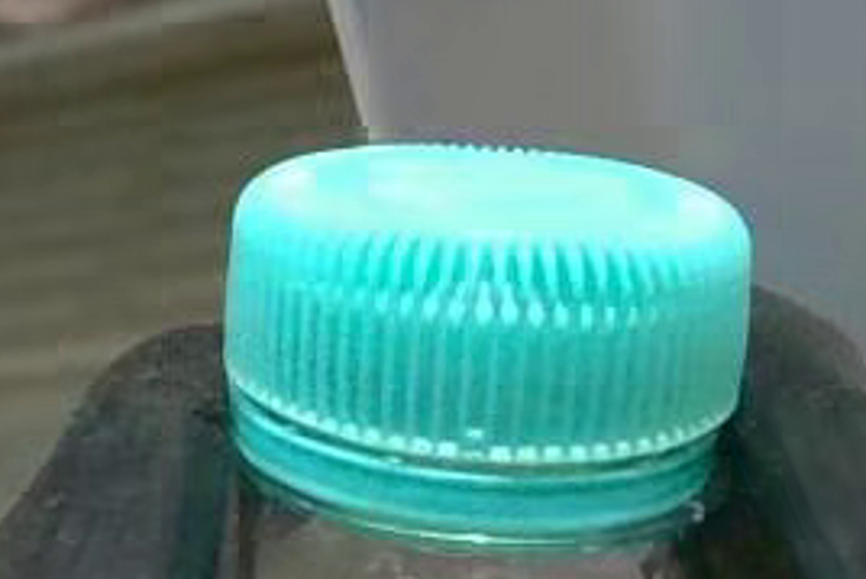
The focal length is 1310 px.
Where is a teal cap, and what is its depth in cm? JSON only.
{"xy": [486, 328], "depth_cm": 6.5}
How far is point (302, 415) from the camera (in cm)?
6.9
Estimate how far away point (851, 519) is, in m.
0.065
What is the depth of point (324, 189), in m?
0.073
